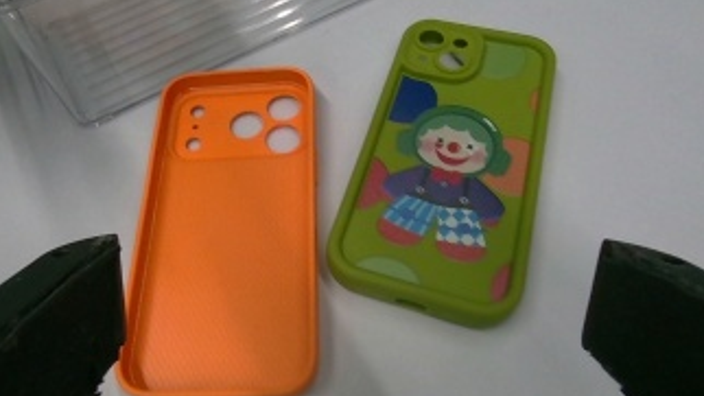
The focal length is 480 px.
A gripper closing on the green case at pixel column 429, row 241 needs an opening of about 72 mm.
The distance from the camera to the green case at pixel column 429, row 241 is 187 mm.
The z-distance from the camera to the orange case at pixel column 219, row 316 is 189 mm.
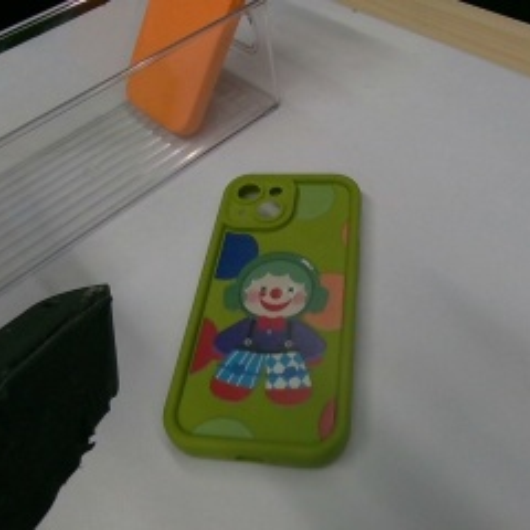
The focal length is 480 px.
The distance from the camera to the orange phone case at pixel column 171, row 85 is 308 mm.
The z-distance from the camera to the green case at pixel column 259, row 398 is 195 mm.
